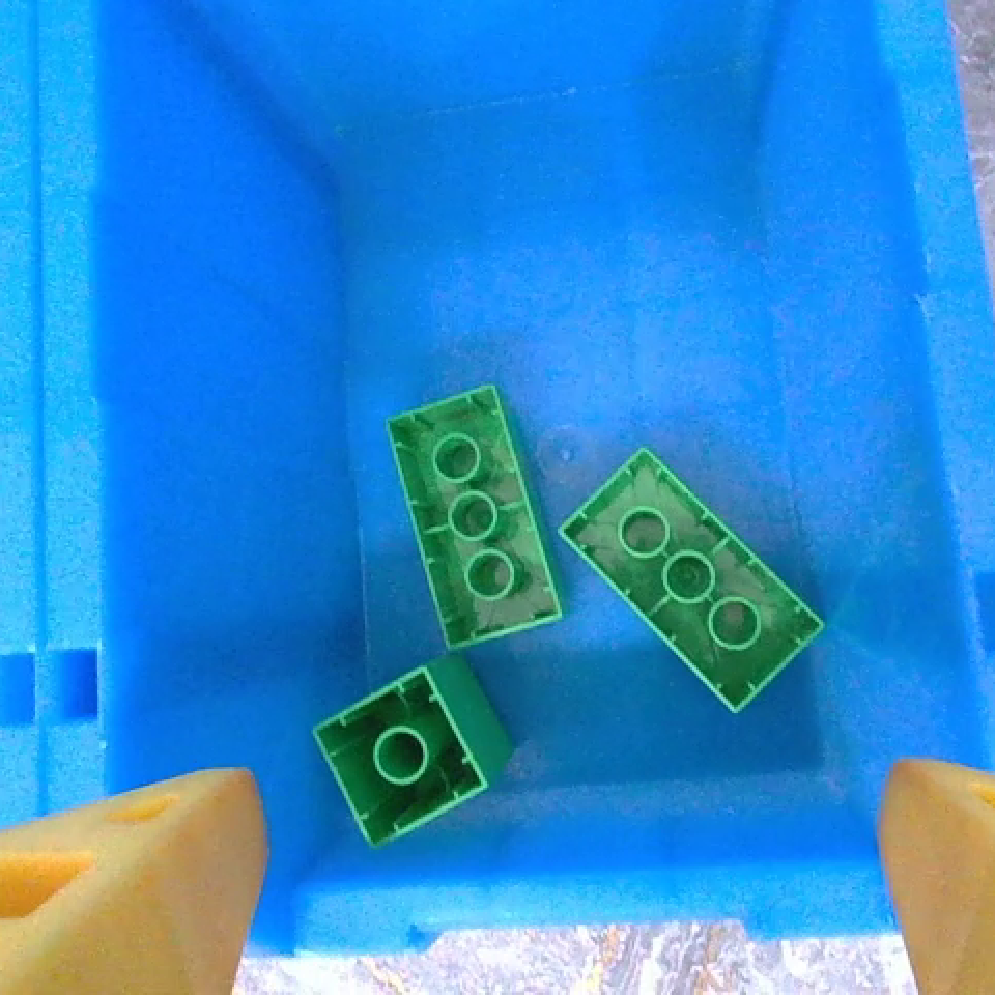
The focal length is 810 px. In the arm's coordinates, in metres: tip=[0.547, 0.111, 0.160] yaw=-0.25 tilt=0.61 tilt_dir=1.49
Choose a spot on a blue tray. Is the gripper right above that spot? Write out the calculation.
Blue tray: at (678, 222)
Going straight down, the gripper lands at: (627, 700)
Offset right in the image ≈ 0.019 m
Offset up in the image ≈ 0.135 m
Image right, in the arm's axes = (cos(yaw), sin(yaw)) = (cos(-0.25), sin(-0.25)) = (0.969, -0.247)
Image up, in the arm's axes = (-sin(yaw), cos(yaw)) = (0.247, 0.969)
Move = offset right × image right + offset up × image up = 0.019 × (0.969, -0.247) + 0.135 × (0.247, 0.969) = (0.052, 0.126) m
Goal = tip + move = (0.547, 0.111) + (0.052, 0.126) = (0.599, 0.237) m
Distance to move = √(0.052² + 0.126²) = 0.136 m
Lined up (within 0.02 m)? 0.136 ≥ 0.02, so no
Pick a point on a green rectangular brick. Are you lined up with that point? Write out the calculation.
Green rectangular brick: at (647, 533)
Going straight down, the gripper lands at: (627, 700)
Offset right in the image ≈ 0.008 m
Offset up in the image ≈ 0.043 m
Image right, in the arm's axes = (cos(yaw), sin(yaw)) = (cos(-0.25), sin(-0.25)) = (0.969, -0.247)
Image up, in the arm's axes = (-sin(yaw), cos(yaw)) = (0.247, 0.969)
Move = offset right × image right + offset up × image up = 0.008 × (0.969, -0.247) + 0.043 × (0.247, 0.969) = (0.018, 0.040) m
Goal = tip + move = (0.547, 0.111) + (0.018, 0.040) = (0.565, 0.151) m
Distance to move = √(0.018² + 0.040²) = 0.044 m
Lined up (within 0.02 m)? 0.044 ≥ 0.02, so no
